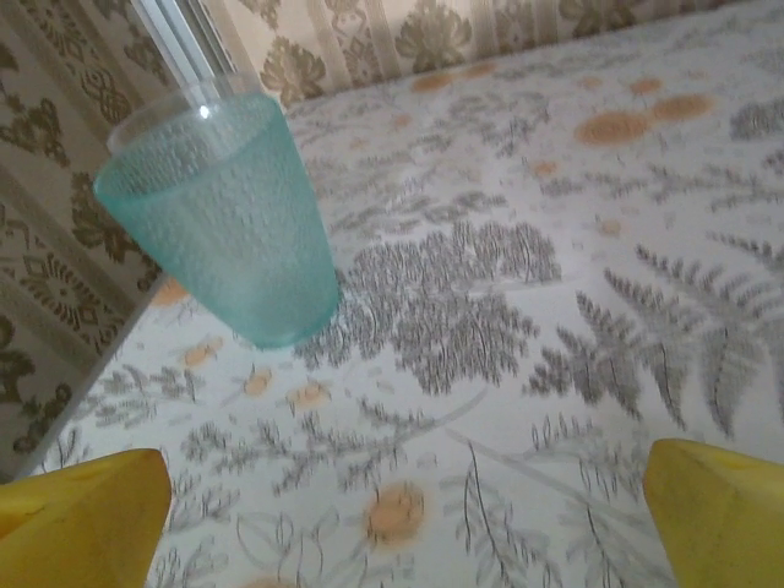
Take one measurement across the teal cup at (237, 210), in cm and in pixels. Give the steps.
Real size: about 6.9 cm
Opposite edges: (170, 273), (298, 154)
Size in pixels = sqrt((298 - 170)^2 + (273 - 154)^2) = 175 px
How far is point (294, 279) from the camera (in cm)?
20.9
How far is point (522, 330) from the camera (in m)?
0.202
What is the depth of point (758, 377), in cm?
15.9
